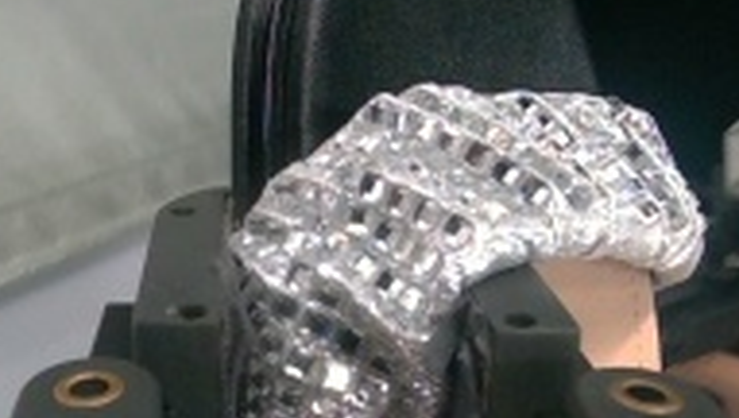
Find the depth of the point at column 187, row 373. 0.081 metres.
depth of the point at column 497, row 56 0.152 metres.
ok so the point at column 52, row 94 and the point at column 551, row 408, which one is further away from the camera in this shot The point at column 52, row 94.
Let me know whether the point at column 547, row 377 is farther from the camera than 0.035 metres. Yes.
